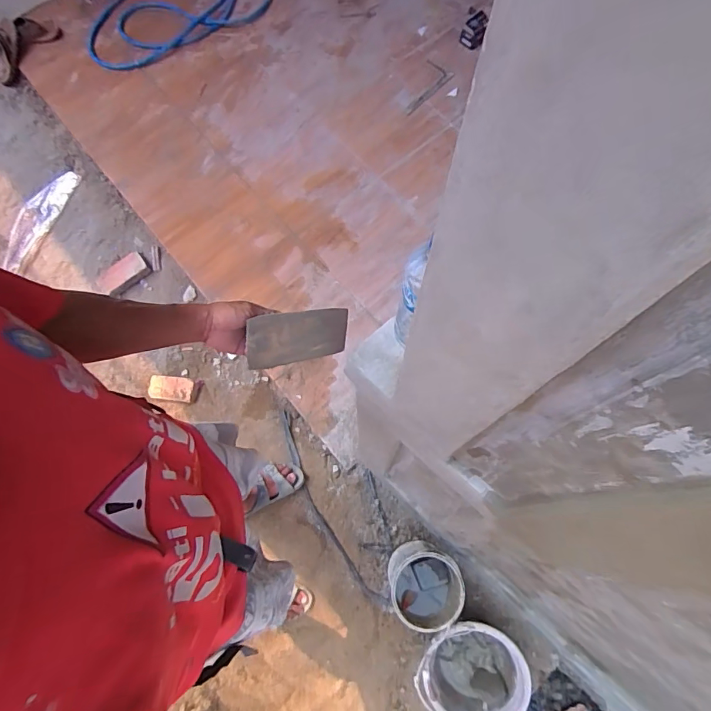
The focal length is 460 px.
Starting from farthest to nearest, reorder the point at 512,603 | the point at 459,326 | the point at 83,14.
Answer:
the point at 83,14
the point at 512,603
the point at 459,326

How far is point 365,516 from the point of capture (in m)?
1.315

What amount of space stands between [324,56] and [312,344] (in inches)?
63.09

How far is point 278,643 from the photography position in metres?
1.211

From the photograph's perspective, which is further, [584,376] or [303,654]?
[303,654]

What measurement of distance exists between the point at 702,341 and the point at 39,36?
237.6 centimetres

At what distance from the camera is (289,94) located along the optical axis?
174.5 cm

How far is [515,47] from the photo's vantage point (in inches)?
5.80

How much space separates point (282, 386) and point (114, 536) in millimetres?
1175

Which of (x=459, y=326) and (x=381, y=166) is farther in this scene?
(x=381, y=166)

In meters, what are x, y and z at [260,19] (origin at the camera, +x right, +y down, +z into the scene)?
(-0.373, -1.320, 1.791)

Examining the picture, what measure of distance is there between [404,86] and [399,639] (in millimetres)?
1876

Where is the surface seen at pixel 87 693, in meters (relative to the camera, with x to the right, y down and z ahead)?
(-0.125, 0.158, 0.213)

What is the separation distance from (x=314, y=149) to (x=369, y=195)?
299 millimetres

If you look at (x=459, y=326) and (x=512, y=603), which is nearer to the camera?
(x=459, y=326)

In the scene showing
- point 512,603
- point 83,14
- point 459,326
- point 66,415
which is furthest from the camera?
point 83,14

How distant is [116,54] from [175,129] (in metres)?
0.422

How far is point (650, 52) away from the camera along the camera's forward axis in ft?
0.407

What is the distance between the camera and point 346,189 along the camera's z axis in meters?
1.630

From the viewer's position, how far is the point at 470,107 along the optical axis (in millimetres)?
175

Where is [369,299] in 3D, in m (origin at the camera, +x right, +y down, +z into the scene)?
(0.045, -0.181, 1.485)

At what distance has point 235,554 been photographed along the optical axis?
509mm

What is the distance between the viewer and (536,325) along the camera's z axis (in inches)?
9.63
